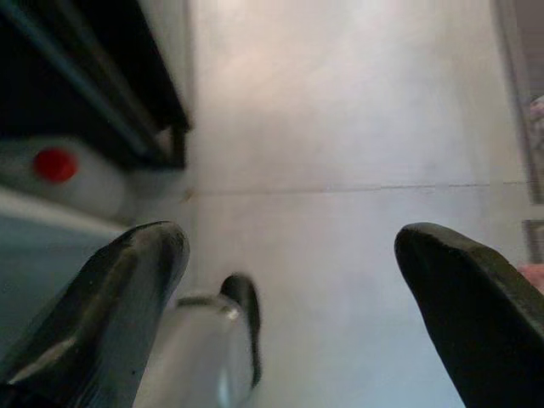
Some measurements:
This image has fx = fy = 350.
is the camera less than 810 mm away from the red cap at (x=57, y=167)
Yep

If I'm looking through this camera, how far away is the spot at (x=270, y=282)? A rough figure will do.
Around 647 mm

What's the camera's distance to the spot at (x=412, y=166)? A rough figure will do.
Around 683 mm

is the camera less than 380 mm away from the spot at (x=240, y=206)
Nope

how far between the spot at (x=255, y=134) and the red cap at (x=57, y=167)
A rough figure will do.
Around 361 mm

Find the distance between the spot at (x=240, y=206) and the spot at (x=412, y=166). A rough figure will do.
Around 350 mm

